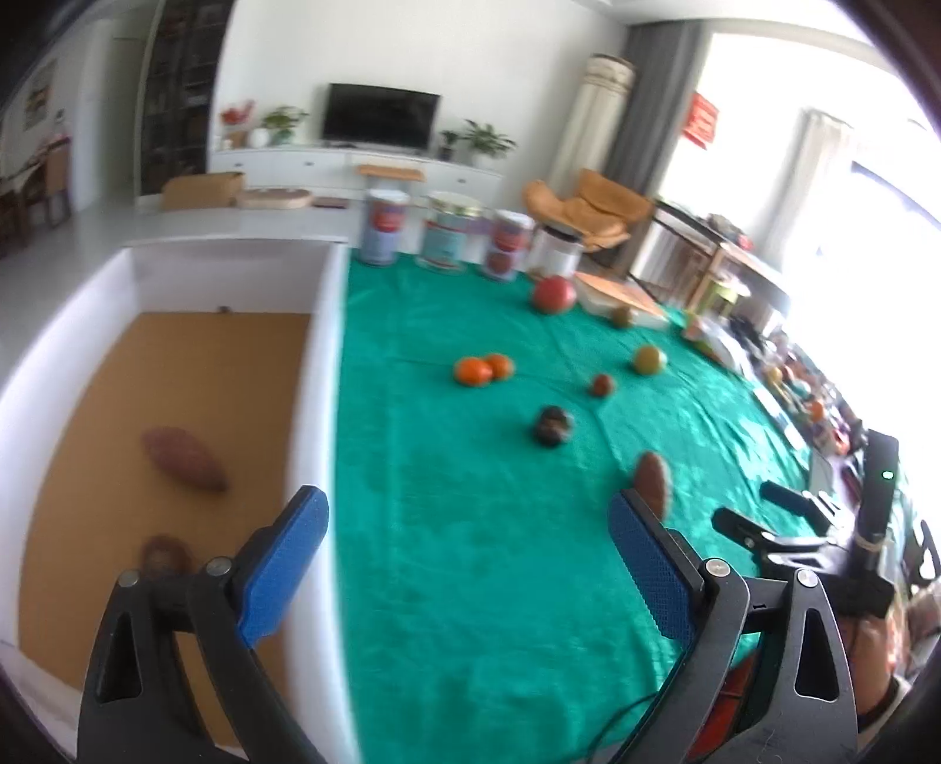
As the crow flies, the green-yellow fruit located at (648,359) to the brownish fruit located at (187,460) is 56.9 centimetres.
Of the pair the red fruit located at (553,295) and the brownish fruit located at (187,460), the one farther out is the red fruit.
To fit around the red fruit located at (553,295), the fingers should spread 7.2 centimetres.
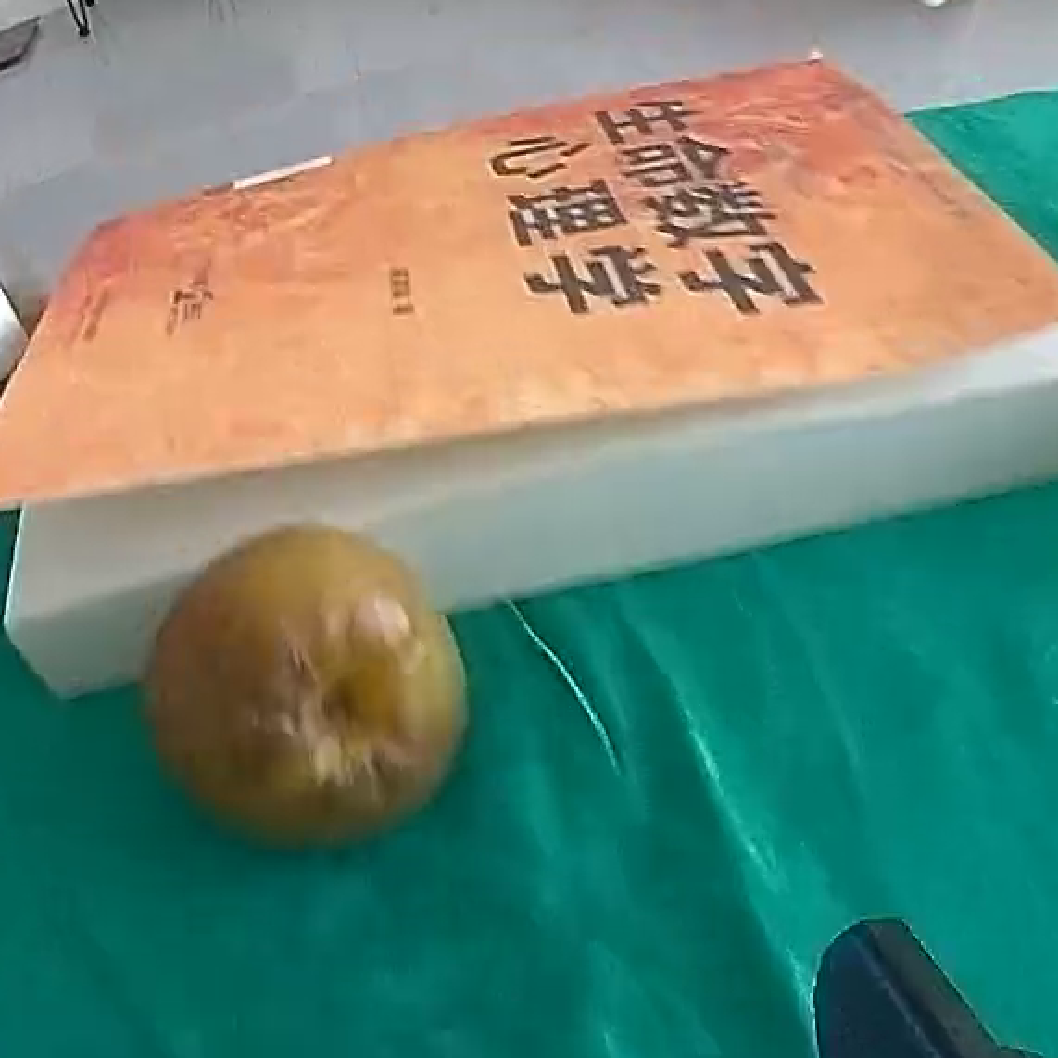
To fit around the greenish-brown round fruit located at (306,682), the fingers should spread 4.6 centimetres.
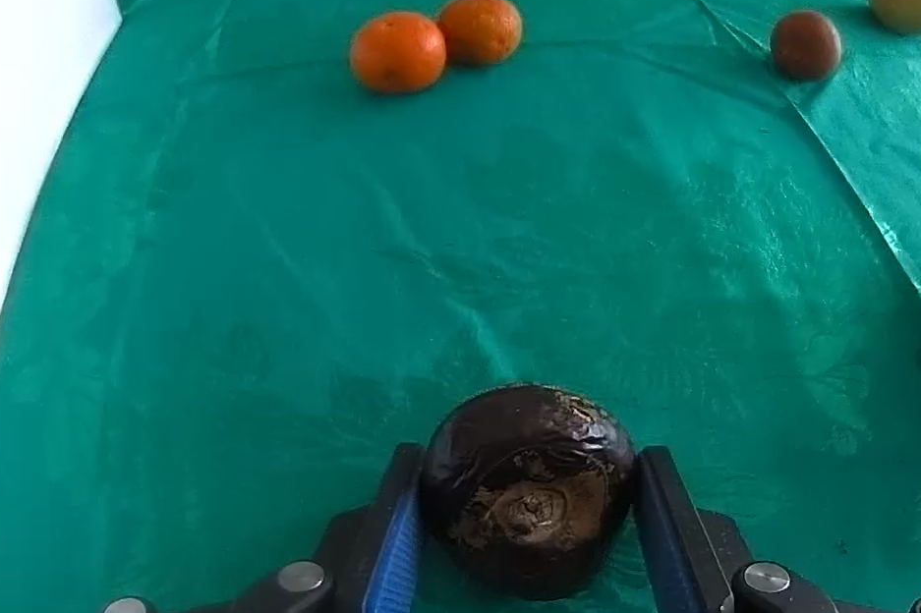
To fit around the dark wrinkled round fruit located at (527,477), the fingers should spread 3.7 centimetres.
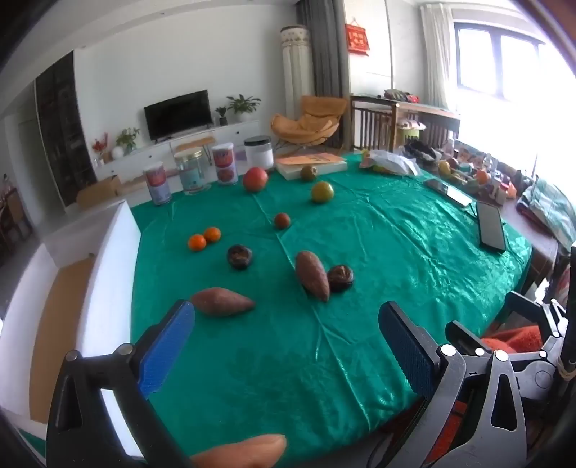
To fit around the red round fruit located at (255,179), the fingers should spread 7.0 centimetres.
